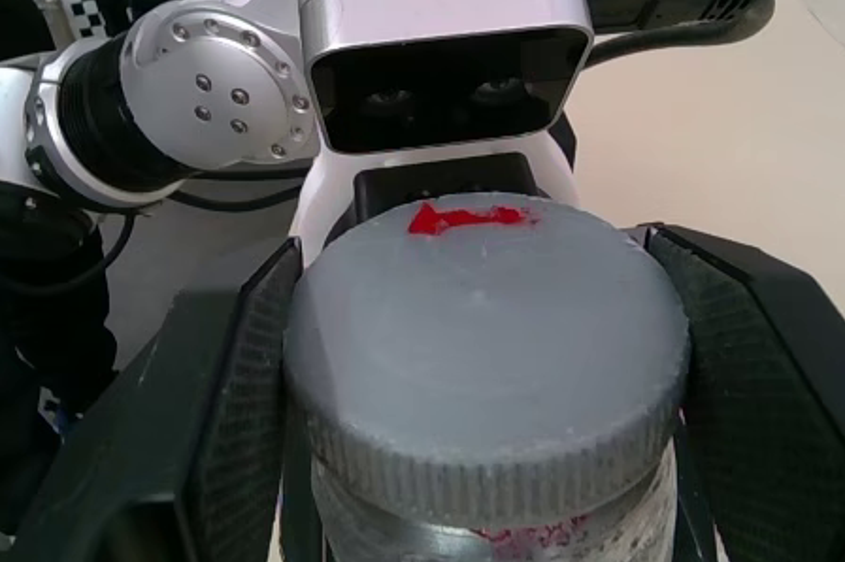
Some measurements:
**the lid at 487,353, width**
around 44 millimeters

**If I drew a straight line from the red strip at 432,221 to the lid at 487,353, how long would it be?**
around 27 millimeters

**Which one's further back, the lid at 487,353 or the red strip?**
the red strip

